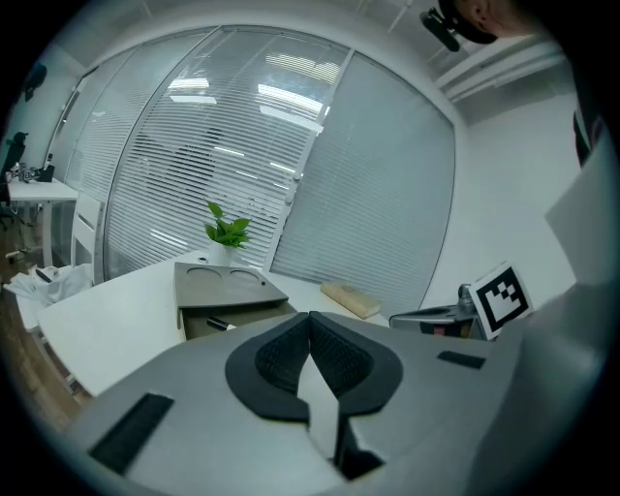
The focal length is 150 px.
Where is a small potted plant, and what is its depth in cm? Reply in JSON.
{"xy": [227, 236], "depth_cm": 44.0}
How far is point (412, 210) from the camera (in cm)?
76.1
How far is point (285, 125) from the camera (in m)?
0.571
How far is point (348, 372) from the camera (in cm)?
6.4
